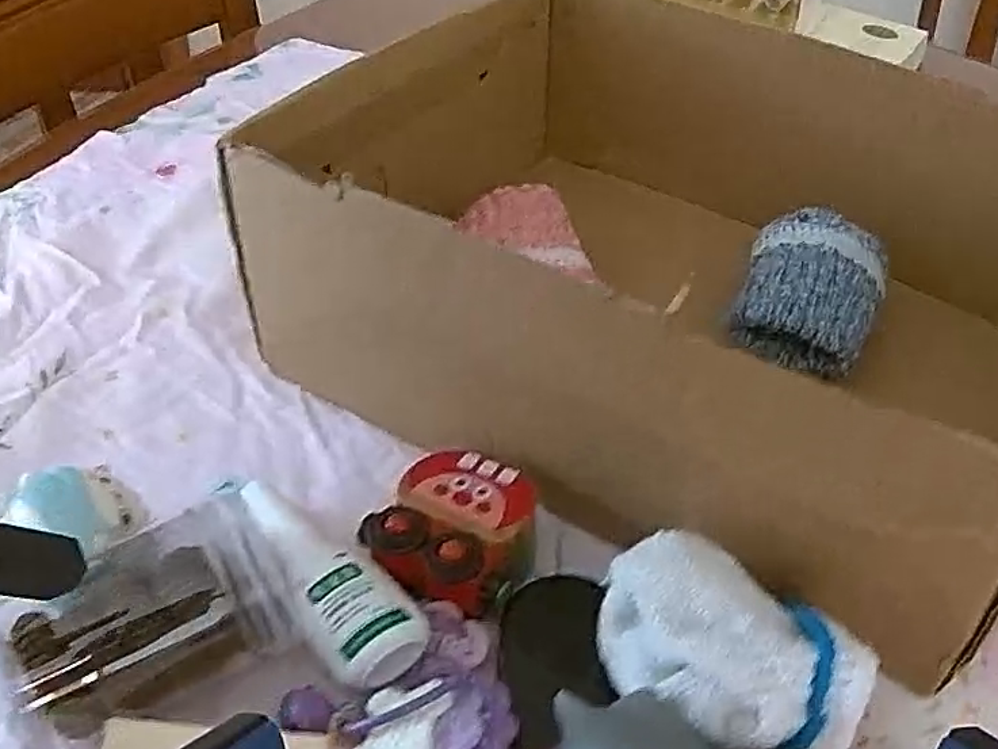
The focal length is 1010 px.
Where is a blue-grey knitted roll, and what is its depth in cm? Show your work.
Position in the image: (817, 279)
Edges: (748, 267), (876, 313)
Span in the image = √((876 - 748)² + (313 - 267)²) = 136 px
True span ≈ 5.5 cm
Distance = focal length × true span / span in the image = 1010 × 5.5 / 136 = 40.8 cm
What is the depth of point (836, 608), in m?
0.298
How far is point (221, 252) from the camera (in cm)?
44.1
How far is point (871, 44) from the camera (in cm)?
61.6
